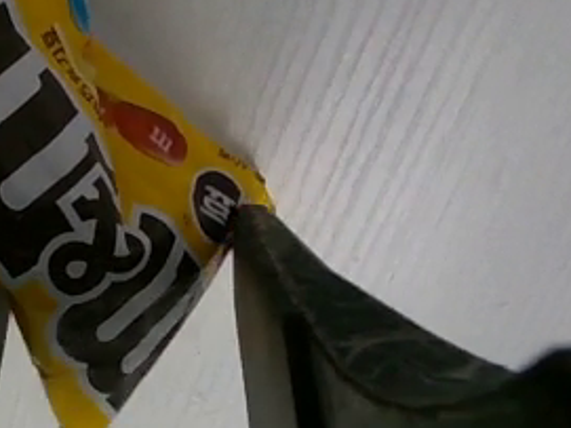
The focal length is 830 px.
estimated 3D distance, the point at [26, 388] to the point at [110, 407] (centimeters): 6.7
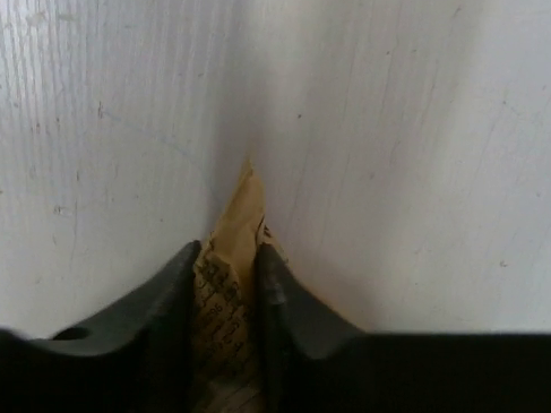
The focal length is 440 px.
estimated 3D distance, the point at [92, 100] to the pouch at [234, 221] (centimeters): 6.1
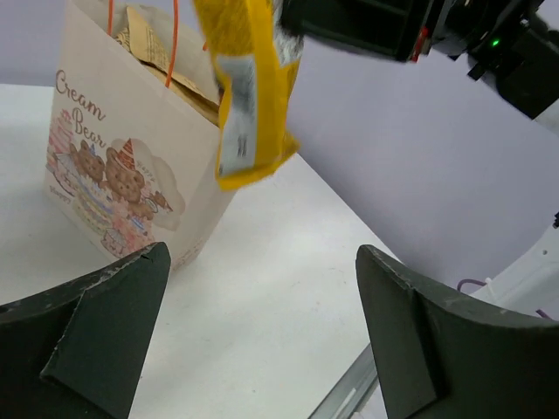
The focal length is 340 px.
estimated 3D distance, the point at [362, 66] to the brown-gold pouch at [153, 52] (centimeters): 60.8
